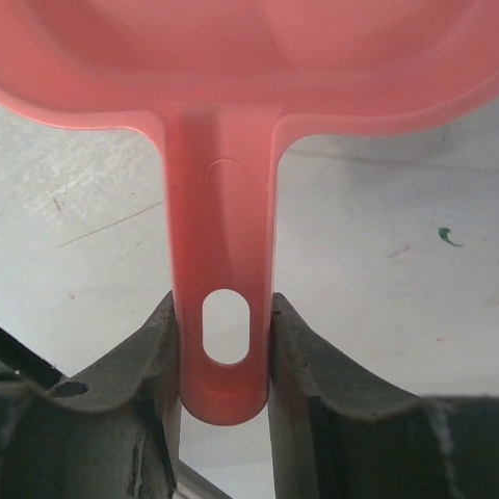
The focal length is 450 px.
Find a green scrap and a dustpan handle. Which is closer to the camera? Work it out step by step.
Green scrap: pixel (444, 231), depth: about 16.8 cm
Dustpan handle: pixel (220, 161), depth: about 9.4 cm
Compare the depths: 9.4 < 16.8
Closer: dustpan handle
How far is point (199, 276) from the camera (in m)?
0.104
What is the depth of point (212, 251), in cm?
10.2
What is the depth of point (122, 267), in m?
0.216
